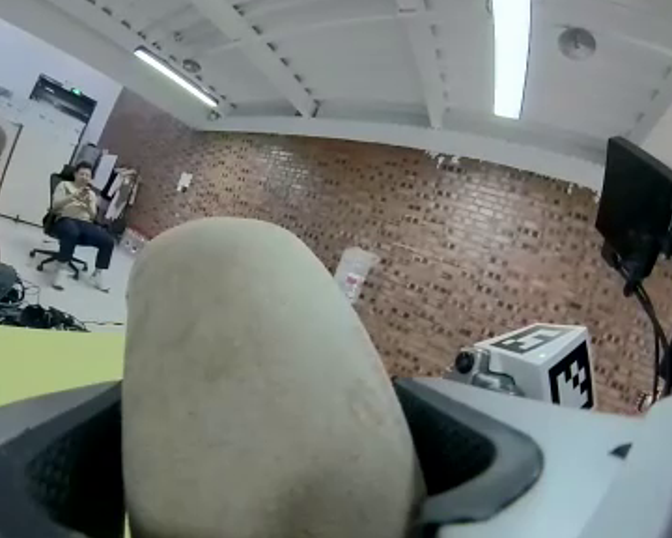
Measured from the camera, the point at (92, 111) is 460 cm away.
Along the camera's viewing axis, the point at (378, 53) is 206 cm out.
From the camera's viewpoint, the closer of the point at (346, 182) and the point at (428, 307) is the point at (428, 307).
In this image, the depth of the point at (366, 311) is roughly 258 cm.
